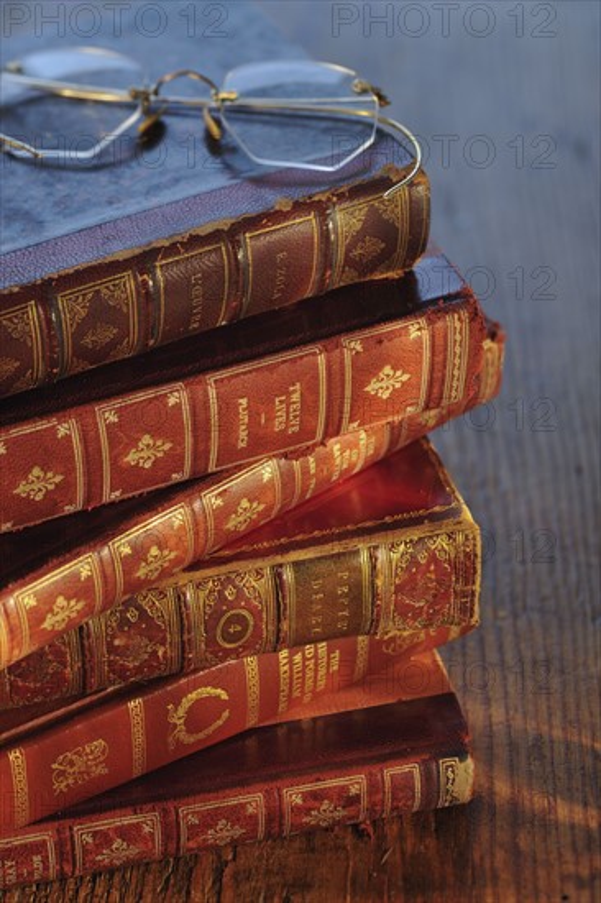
(1) How far does the spot at (258, 142) sit from the eyeglass nose bridge located at (184, 76)?
Options: 10.8 centimeters | 5.1 centimeters
Solution: 5.1 centimeters
(2) Could you check if the eyeglass nose bridge is closer to the camera than 140 centimeters?
Options: Yes | No
Solution: Yes
(3) Tell me the distance from the camera to the spot at (327, 468).
Options: 379.7 centimeters | 76.6 centimeters | 130.6 centimeters | 222.7 centimeters
Solution: 76.6 centimeters
(4) Can you measure the spot at (327, 468) to the spot at (504, 578)?
Options: 27.1 centimeters | 47.5 centimeters | 15.5 centimeters | 8.8 centimeters
Solution: 8.8 centimeters
